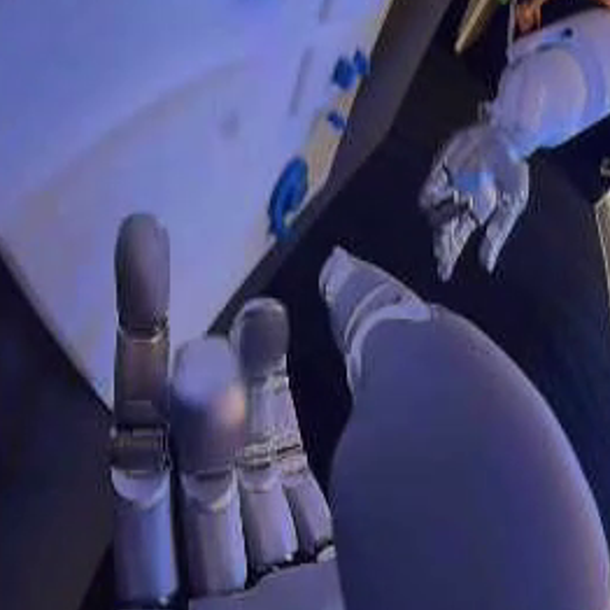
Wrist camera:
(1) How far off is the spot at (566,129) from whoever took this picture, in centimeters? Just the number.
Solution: 28.1
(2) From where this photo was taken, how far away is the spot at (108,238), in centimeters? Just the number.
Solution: 14.0
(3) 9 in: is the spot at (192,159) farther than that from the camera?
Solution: No.
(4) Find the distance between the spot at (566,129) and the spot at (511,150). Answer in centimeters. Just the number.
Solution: 7.6
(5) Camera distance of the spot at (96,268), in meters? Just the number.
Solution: 0.139
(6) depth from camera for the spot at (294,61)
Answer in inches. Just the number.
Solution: 8.4
